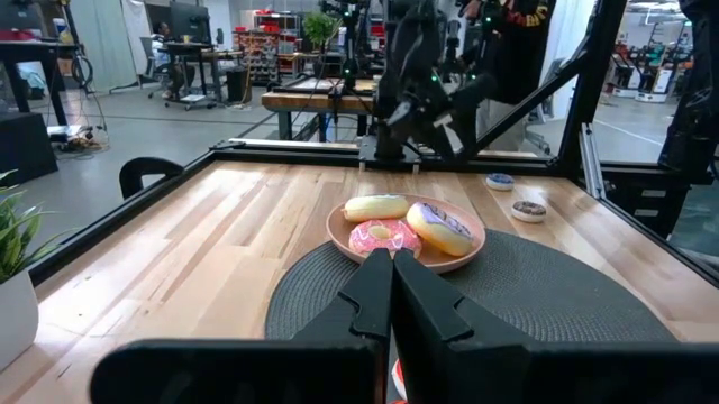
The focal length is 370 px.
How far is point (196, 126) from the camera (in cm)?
380.4
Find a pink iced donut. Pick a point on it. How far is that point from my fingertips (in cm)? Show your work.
Where the fingertips would meet: pixel (396, 269), depth: about 11.0 cm
Pink iced donut: pixel (388, 233), depth: about 40.7 cm
Ahead = object depth - fingertip depth = 40.7 - 11.0 = 29.7 cm
Right of the fingertips: about 1.9 cm
Down from the fingertips: about 1.2 cm
Distance = sqrt(ahead^2 + right^2 + down^2) = sqrt(29.7^2 + 1.9^2 + 1.2^2) = 29.8 cm
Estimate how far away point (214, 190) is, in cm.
60.7
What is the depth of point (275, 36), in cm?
412.5
